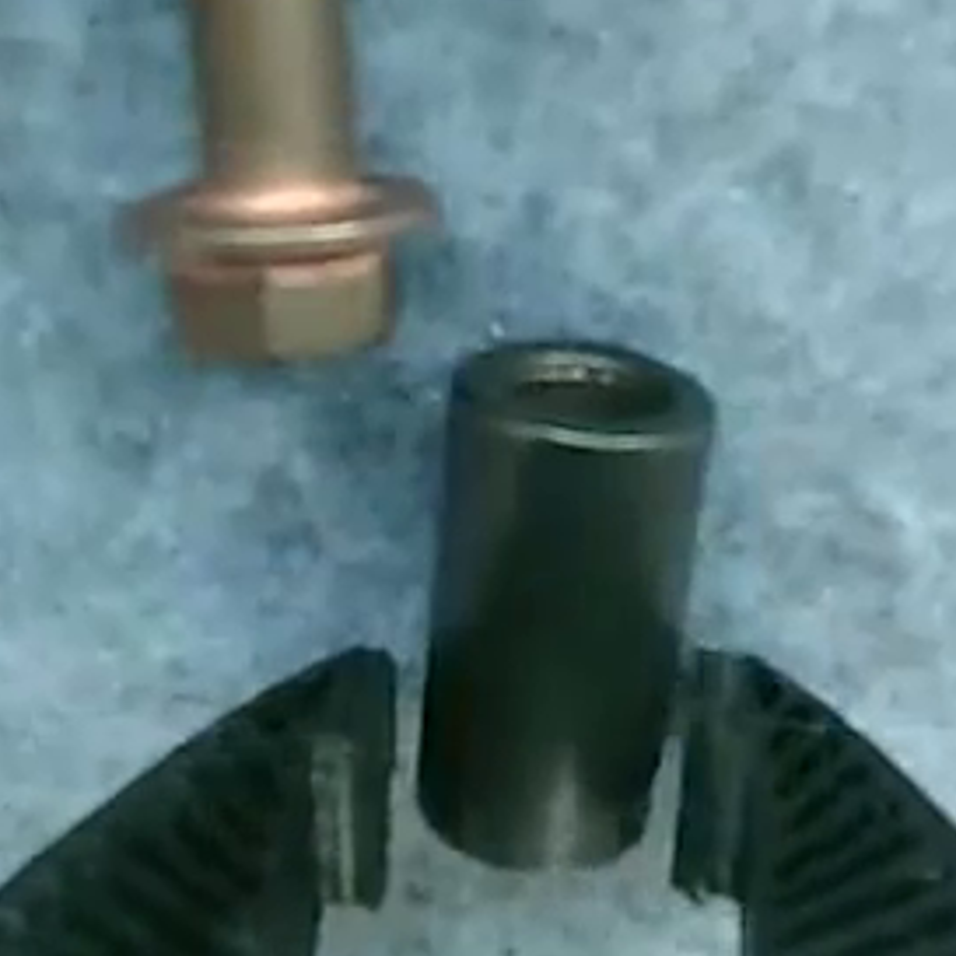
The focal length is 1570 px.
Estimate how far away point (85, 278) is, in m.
0.112
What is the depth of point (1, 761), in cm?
12.6
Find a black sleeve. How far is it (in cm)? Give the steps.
Location: (569, 583)
Endpoints: (543, 866), (586, 339)
Size in pixels = sqrt((586 - 543)**2 + (866 - 339)**2) = 529 px
Real size ~ 3.7 cm
Distance = focal length * real size / size in pixels = 1570 * 3.7 / 529 = 11.0 cm
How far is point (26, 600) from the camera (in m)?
0.121
